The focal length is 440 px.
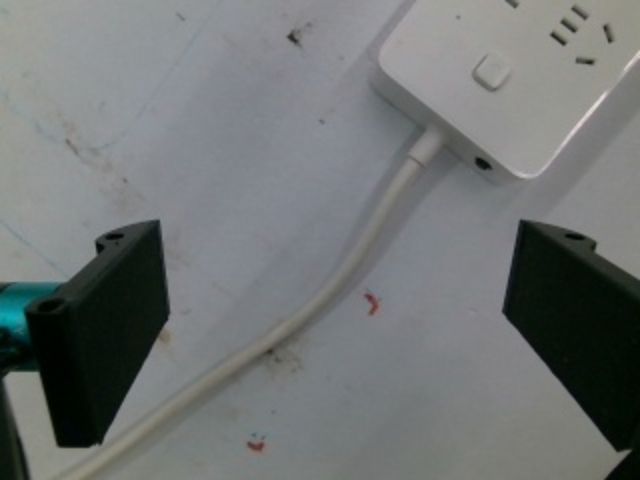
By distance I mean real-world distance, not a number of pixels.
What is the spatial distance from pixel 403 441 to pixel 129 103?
221 millimetres

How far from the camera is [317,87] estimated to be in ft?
0.696

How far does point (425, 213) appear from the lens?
215mm

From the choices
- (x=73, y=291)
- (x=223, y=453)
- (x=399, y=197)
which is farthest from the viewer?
(x=223, y=453)

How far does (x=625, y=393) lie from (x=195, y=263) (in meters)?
0.185

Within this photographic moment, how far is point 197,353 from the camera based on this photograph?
0.728 feet

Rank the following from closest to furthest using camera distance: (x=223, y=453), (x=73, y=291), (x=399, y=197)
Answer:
(x=73, y=291) < (x=399, y=197) < (x=223, y=453)

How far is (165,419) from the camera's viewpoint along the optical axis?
0.224 meters

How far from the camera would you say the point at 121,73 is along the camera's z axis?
214 mm

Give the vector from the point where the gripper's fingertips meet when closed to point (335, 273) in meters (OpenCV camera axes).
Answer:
(0.003, 0.009, 0.103)

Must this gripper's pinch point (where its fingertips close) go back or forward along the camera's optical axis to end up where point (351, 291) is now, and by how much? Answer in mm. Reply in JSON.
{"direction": "forward", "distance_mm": 104}

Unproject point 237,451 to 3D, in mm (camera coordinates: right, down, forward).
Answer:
(-44, 111, 225)

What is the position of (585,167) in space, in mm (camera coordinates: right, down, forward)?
(126, -35, 212)

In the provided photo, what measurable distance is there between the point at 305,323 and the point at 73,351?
0.154 metres

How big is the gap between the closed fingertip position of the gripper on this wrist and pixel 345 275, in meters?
0.096

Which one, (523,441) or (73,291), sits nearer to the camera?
(73,291)

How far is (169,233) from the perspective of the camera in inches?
8.60

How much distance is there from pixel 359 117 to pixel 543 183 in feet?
0.307

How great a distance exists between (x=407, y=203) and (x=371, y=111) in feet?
0.158

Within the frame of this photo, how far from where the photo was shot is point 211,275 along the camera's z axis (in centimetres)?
21.9

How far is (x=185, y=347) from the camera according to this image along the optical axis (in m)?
0.222

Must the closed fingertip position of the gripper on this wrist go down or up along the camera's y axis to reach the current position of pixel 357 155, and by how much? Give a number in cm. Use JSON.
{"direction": "up", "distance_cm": 4.9}

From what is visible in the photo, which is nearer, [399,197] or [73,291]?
[73,291]

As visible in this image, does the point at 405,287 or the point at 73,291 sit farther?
the point at 405,287

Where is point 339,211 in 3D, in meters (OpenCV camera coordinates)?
(0.009, -0.014, 0.216)

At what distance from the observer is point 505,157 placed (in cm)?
18.4

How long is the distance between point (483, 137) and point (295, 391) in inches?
5.89
